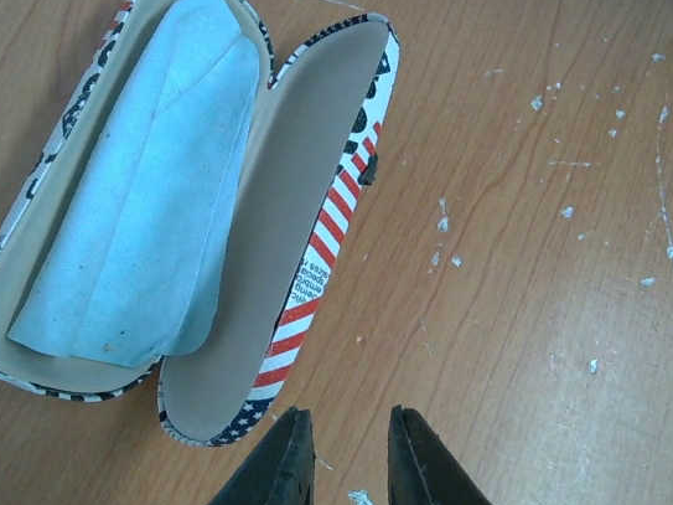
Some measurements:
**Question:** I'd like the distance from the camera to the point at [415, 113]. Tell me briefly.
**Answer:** The distance from the camera to the point at [415, 113] is 22.1 centimetres.

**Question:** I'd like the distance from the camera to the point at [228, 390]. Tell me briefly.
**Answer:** The distance from the camera to the point at [228, 390] is 14.0 centimetres.

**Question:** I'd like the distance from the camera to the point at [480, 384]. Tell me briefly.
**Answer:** The distance from the camera to the point at [480, 384] is 18.9 centimetres.

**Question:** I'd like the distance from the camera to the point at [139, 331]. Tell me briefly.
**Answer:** The distance from the camera to the point at [139, 331] is 16.6 centimetres.

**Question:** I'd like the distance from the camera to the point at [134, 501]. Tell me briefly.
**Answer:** The distance from the camera to the point at [134, 501] is 16.3 centimetres.

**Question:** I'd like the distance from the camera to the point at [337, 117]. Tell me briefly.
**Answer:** The distance from the camera to the point at [337, 117] is 16.6 centimetres.

